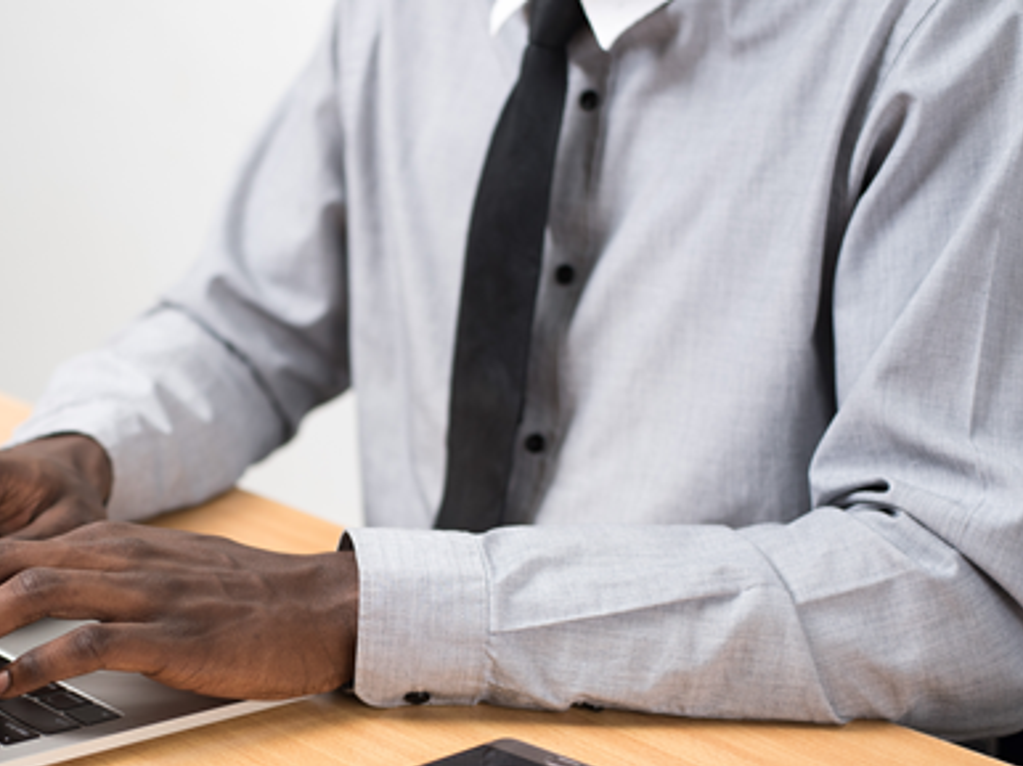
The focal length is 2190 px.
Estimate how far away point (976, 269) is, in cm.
89.1
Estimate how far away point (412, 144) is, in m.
1.154
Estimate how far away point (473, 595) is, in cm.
86.6
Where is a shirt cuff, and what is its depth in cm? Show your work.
Position in the image: (420, 616)
Endpoints: (417, 531), (425, 703)
Apparent span = √((425 − 417)² + (703 − 531)²) = 172 px
Physical span ≈ 6.7 cm
Depth = focal length × physical span / apparent span = 2190 × 6.7 / 172 = 85.3 cm
